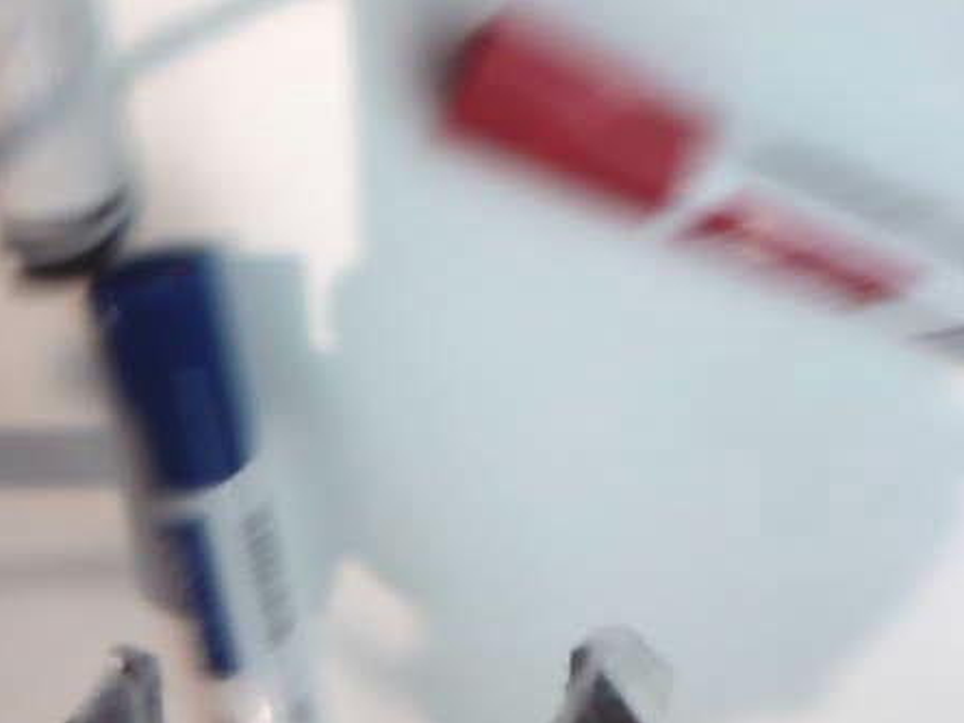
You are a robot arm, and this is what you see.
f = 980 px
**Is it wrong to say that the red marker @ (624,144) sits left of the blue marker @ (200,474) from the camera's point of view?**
yes

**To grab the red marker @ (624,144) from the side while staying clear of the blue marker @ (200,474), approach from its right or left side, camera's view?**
right

